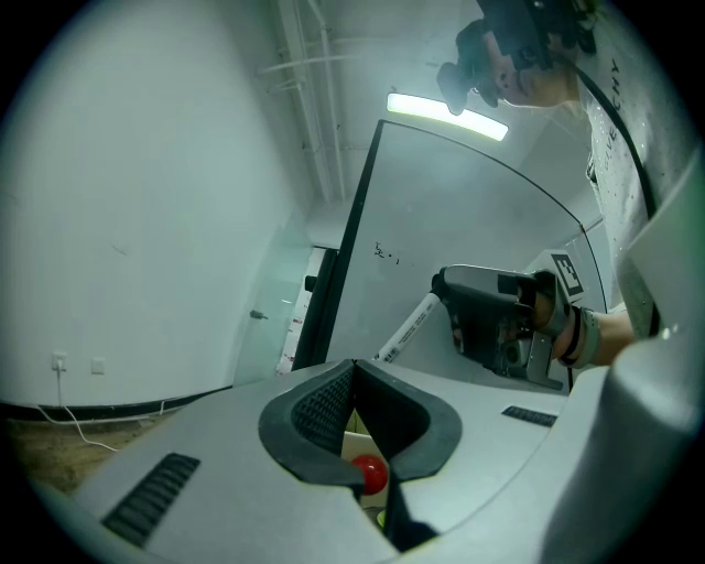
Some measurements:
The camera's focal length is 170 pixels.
- the point at [351, 167]–the point at [315, 236] distance (feet): 4.4
- the point at [351, 167] depth (from camera) (feet): 8.2
- the point at [422, 286] camera range (feet): 0.8
- Euclidean the point at [235, 170]–the point at [333, 378] (feet): 6.3
